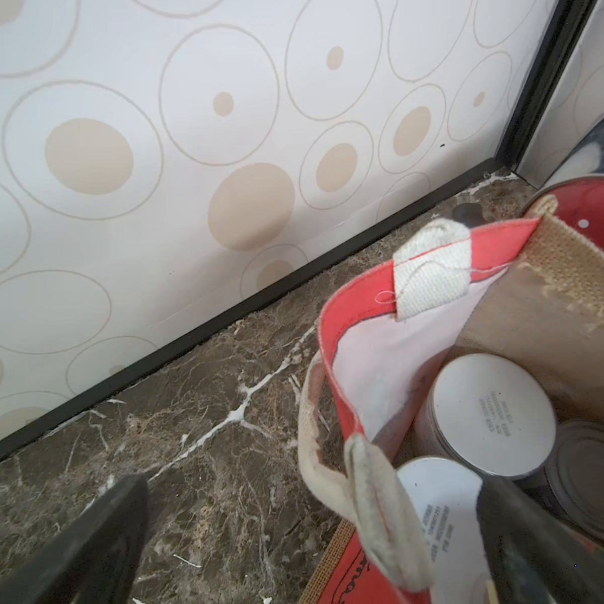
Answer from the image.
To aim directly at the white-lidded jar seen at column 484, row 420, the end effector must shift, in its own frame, down.
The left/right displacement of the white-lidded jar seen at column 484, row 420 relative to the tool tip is 12.2 centimeters to the right.
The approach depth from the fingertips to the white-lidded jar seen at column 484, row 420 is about 11.7 centimeters.
